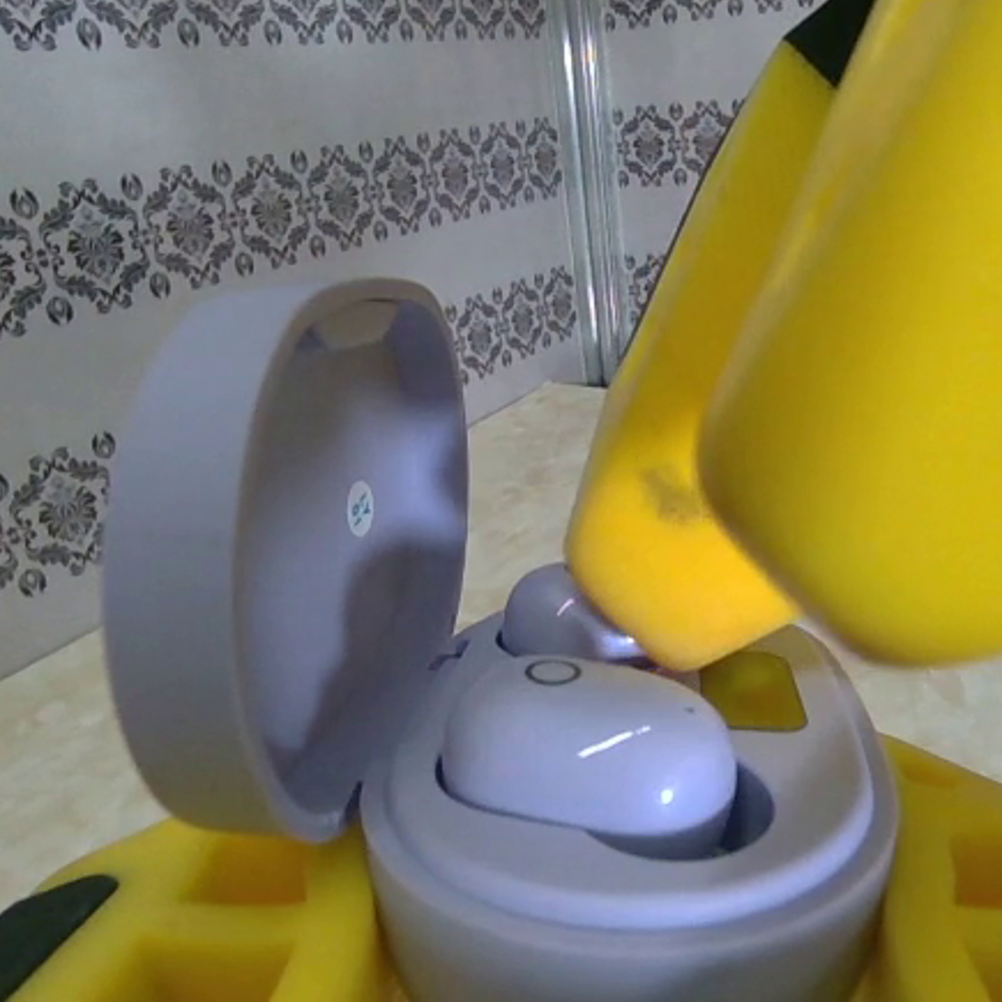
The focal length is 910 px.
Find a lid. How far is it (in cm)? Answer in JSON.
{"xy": [286, 528], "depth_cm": 7.3}
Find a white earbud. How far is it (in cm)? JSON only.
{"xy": [609, 749], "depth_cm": 6.4}
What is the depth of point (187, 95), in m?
0.522
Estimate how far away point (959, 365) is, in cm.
3.6
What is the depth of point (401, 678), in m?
0.085
